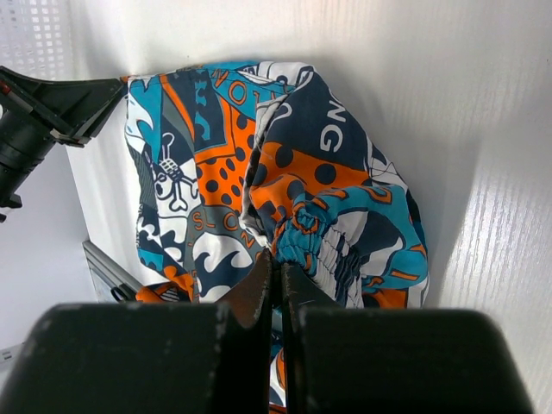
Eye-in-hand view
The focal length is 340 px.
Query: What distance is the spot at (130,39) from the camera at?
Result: It's 419mm away.
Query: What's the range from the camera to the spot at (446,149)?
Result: That's 209mm.
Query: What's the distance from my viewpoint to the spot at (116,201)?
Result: Roughly 600mm from the viewpoint.
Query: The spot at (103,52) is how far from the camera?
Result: That's 477mm.
